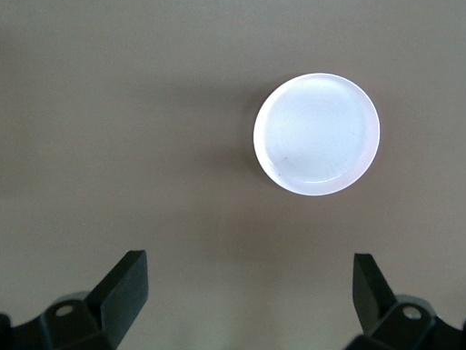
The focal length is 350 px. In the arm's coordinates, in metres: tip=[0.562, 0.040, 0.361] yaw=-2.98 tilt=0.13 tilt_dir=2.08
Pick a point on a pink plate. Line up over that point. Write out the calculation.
Pink plate: pixel (317, 134)
Where the gripper would land: (255, 118)
Offset right in the image ≈ 0.092 m
Offset up in the image ≈ -0.029 m
Image right, in the arm's axes = (cos(yaw), sin(yaw)) = (cos(-2.98), sin(-2.98)) = (-0.987, -0.161)
Image up, in the arm's axes = (-sin(yaw), cos(yaw)) = (0.161, -0.987)
Move = offset right × image right + offset up × image up = 0.092 × (-0.987, -0.161) + (-0.029) × (0.161, -0.987) = (-0.095, 0.014) m
Target = tip + move = (0.562, 0.040) + (-0.095, 0.014) = (0.467, 0.054) m
Distance to move = √((-0.095)² + 0.014²) = 0.096 m
Already lined up (within 0.02 m)? 0.096 ≥ 0.02, so no
